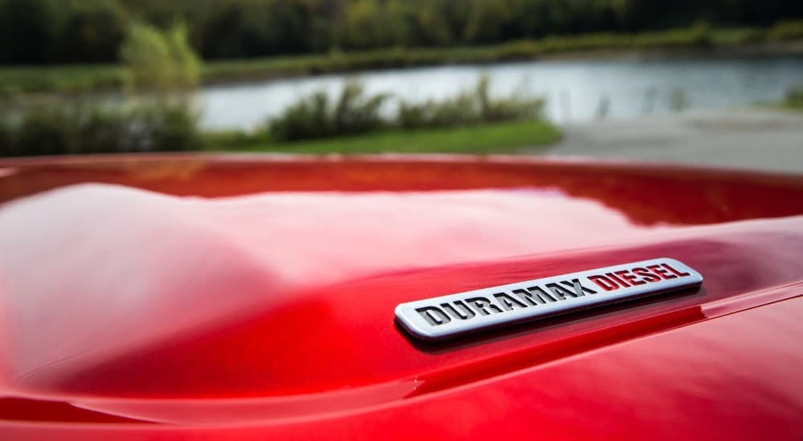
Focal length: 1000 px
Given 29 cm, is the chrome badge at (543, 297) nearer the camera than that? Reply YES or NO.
NO
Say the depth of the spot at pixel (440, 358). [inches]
20.1 in
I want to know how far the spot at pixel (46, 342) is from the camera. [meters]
0.516 m
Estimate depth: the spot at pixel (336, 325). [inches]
20.3 in
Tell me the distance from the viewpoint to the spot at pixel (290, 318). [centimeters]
51.6 cm
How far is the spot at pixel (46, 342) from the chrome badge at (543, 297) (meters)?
0.257 m
